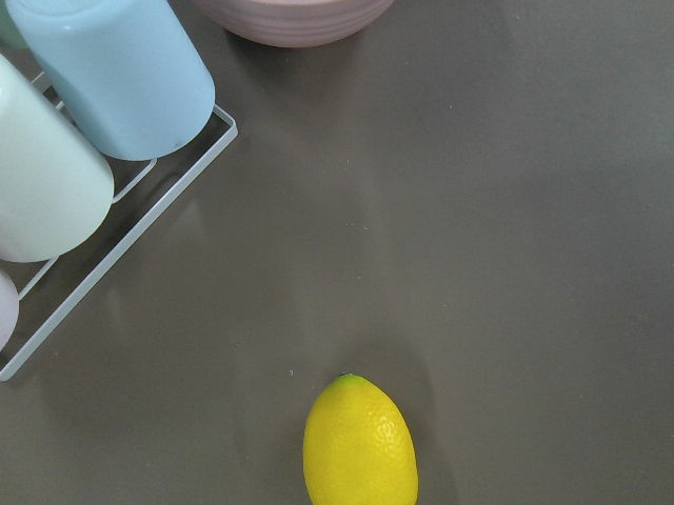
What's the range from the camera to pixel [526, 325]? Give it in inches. 13.5
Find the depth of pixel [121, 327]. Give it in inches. 12.7
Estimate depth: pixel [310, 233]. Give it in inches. 13.7
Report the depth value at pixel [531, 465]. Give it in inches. 12.6
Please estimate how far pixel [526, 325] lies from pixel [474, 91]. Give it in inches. 7.2
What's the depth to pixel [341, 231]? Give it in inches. 13.7
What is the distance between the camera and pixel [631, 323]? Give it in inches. 13.7
